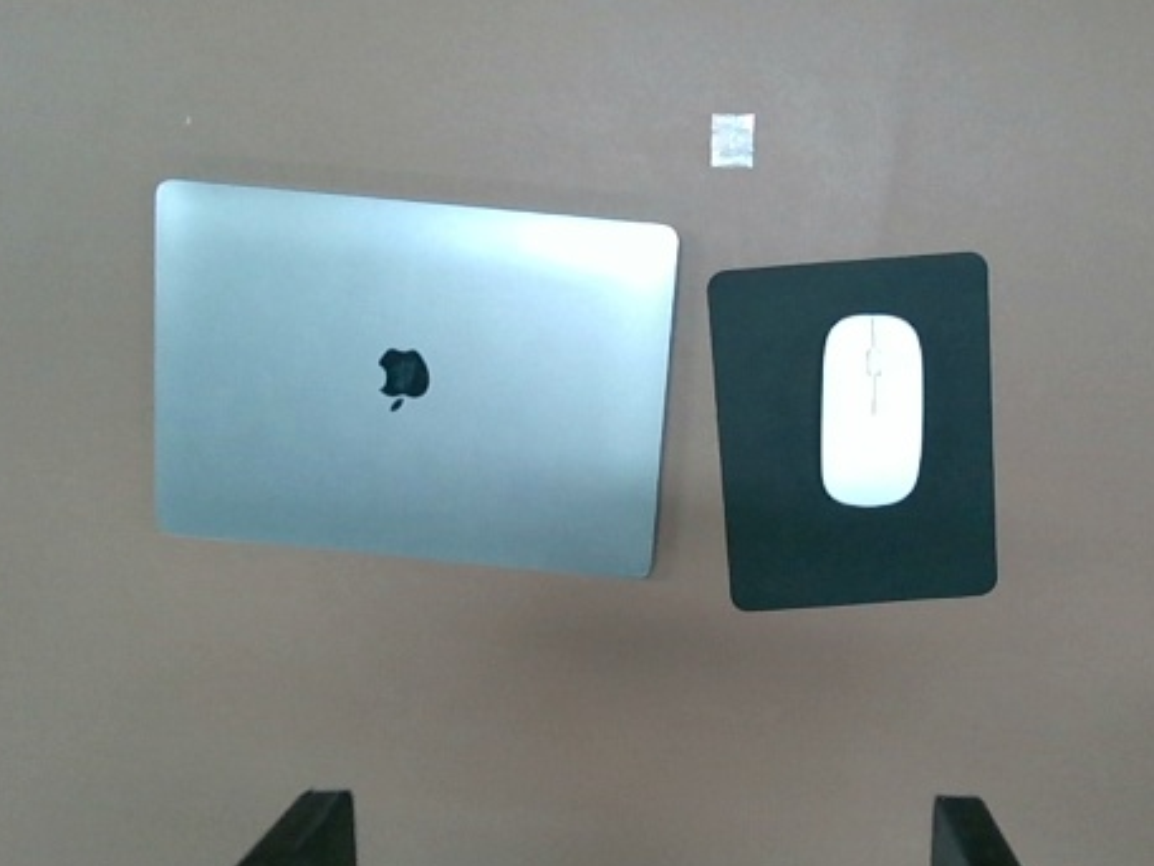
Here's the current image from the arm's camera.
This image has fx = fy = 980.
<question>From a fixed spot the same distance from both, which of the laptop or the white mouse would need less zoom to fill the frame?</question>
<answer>the laptop</answer>
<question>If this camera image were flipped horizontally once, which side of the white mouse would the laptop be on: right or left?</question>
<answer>right</answer>
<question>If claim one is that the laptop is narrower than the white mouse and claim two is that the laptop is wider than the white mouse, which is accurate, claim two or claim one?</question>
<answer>claim two</answer>
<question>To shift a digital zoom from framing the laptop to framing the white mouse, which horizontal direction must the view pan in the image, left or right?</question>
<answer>right</answer>
